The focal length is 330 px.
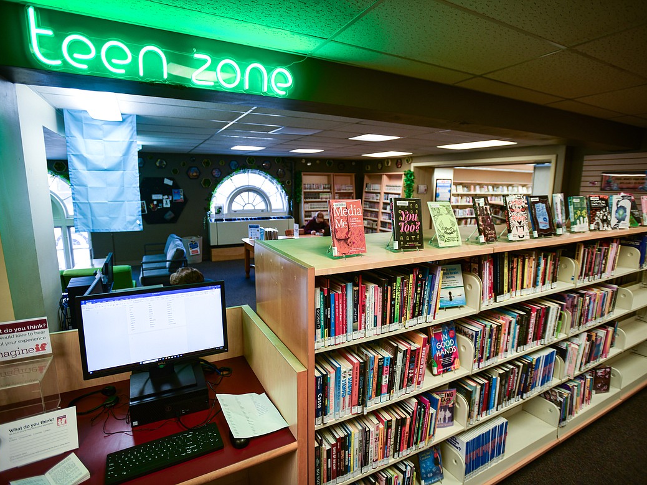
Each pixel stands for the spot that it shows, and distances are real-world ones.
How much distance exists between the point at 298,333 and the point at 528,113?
3.03 metres

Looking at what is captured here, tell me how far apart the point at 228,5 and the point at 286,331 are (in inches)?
56.9

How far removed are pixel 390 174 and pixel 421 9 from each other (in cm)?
745

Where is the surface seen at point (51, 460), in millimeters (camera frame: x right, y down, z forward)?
(-1017, 815, 1267)

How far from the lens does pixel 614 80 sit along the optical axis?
89.6 inches

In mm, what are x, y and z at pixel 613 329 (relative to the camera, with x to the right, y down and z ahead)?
(2573, 771, 2895)

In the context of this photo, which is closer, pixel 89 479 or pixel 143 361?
pixel 89 479

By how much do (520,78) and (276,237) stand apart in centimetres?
470

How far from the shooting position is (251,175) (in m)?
8.87

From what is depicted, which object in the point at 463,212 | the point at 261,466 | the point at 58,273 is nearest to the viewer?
the point at 261,466

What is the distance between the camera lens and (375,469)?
168cm

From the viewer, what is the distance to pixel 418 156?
25.0 feet

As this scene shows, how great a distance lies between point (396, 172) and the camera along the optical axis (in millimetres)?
8400

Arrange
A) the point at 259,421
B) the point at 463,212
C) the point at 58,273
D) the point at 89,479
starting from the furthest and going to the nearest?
1. the point at 463,212
2. the point at 58,273
3. the point at 259,421
4. the point at 89,479

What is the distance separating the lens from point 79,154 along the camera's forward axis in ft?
8.97

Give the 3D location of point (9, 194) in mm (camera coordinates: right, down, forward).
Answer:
(-1446, -222, 1565)

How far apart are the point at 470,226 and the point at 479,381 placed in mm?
1147

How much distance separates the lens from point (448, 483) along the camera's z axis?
6.51ft

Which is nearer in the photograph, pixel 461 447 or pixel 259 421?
pixel 259 421

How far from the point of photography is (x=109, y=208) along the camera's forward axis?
2.87 metres

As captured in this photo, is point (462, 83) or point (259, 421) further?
point (462, 83)

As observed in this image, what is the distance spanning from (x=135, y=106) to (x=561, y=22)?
3085 mm

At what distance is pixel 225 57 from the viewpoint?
1.80 metres
